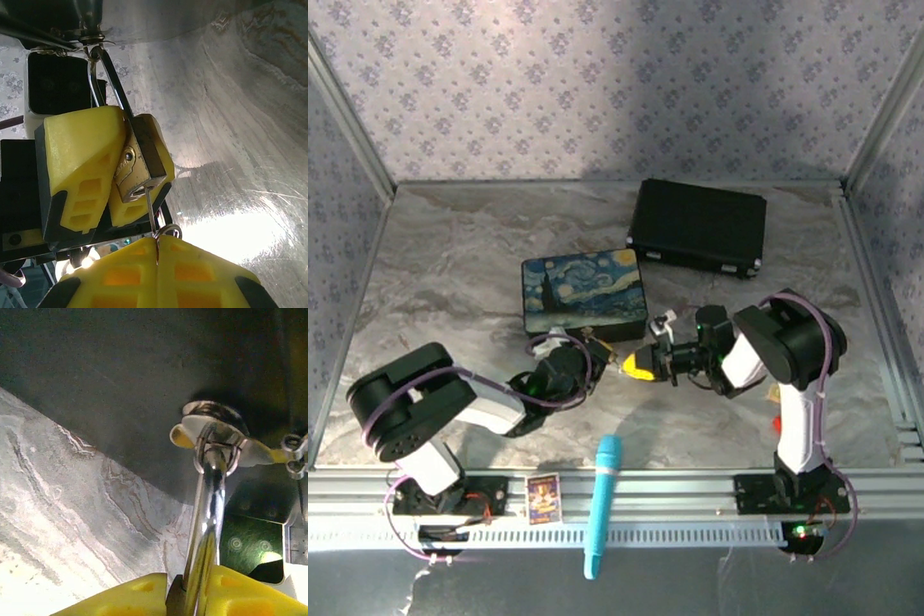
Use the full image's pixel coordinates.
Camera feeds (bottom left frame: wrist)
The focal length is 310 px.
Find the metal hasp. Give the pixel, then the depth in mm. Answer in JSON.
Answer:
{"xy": [216, 432], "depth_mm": 73}

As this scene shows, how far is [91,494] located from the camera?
4.51 inches

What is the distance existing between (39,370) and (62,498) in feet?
0.15

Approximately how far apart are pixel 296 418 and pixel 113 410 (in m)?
0.05

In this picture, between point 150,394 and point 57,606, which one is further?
point 57,606

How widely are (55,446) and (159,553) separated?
0.10m

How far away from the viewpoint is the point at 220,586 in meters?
0.08

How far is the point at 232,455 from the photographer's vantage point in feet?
0.24

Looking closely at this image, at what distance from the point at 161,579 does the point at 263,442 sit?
45mm

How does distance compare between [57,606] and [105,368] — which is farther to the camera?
[57,606]

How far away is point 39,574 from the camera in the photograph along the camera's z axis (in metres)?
0.10

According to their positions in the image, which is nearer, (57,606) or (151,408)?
(151,408)

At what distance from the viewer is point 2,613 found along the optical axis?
0.09 metres

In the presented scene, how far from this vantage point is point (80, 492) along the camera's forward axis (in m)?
0.11

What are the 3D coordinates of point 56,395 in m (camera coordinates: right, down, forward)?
(-0.026, -0.018, 0.084)

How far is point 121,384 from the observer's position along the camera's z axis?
7.3cm

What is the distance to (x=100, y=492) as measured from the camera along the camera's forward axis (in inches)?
4.70

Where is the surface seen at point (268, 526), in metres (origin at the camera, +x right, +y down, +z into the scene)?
(0.065, 0.037, 0.169)
